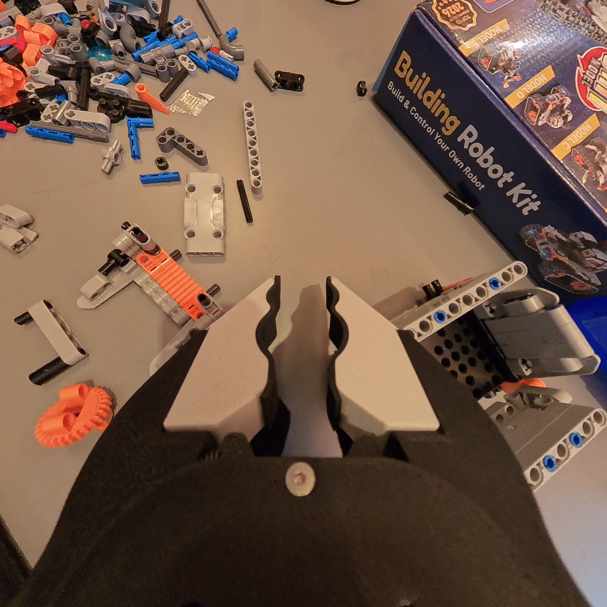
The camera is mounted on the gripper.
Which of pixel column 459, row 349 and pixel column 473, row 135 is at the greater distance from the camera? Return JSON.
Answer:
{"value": "pixel column 473, row 135"}
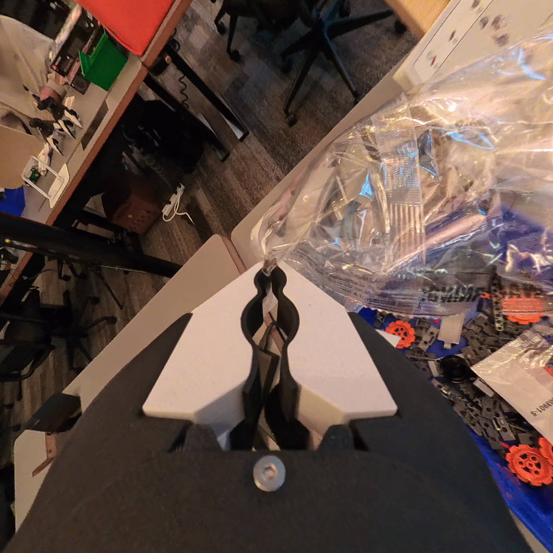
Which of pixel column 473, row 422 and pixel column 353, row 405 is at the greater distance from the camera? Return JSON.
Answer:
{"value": "pixel column 473, row 422"}
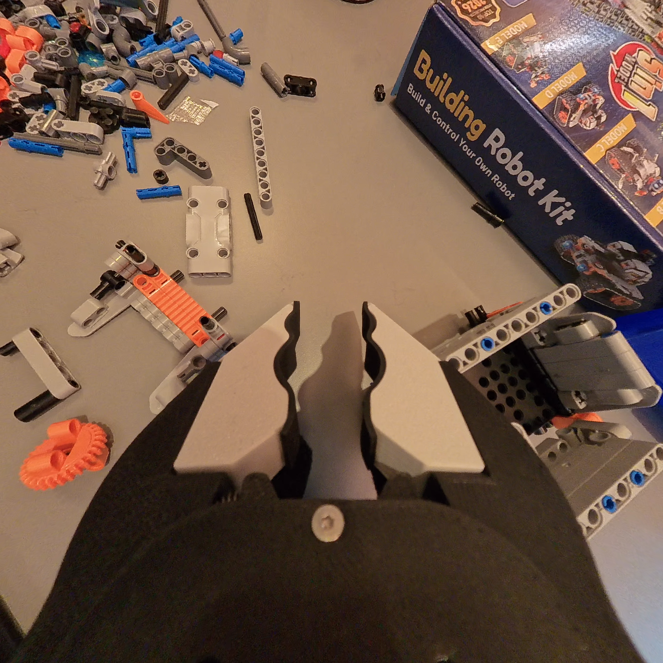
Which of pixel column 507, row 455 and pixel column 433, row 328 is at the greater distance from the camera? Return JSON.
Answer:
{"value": "pixel column 433, row 328"}
